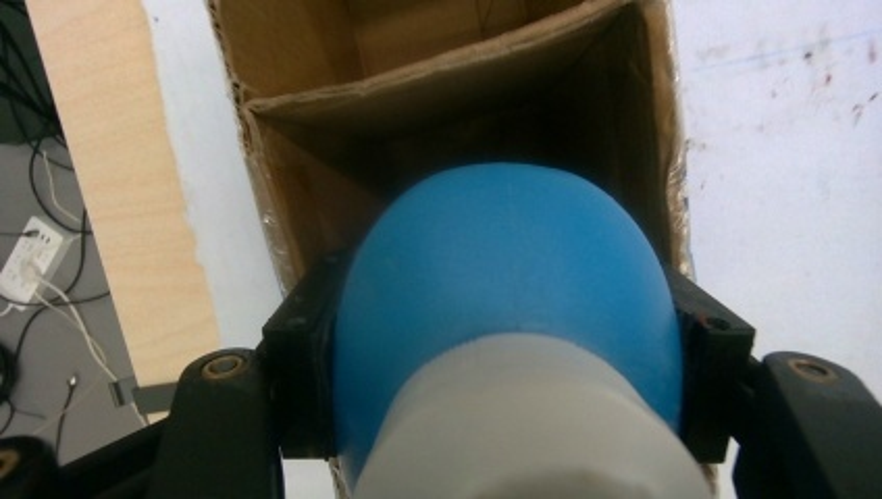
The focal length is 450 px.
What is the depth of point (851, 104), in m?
0.24
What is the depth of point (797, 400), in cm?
6.0
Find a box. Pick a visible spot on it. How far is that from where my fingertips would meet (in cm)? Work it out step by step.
Where the fingertips would meet: pixel (479, 280), depth ~ 11.4 cm
Box: pixel (394, 90), depth ~ 11.1 cm
Ahead = object depth - fingertip depth = 11.1 - 11.4 = -0.3 cm
Right of the fingertips ~ -2.1 cm
Down from the fingertips ~ -4.7 cm
Total distance = sqrt(ahead**2 + right**2 + down**2) = sqrt((-0.3)**2 + (-2.1)**2 + (-4.7)**2) = 5.2 cm
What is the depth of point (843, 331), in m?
0.26
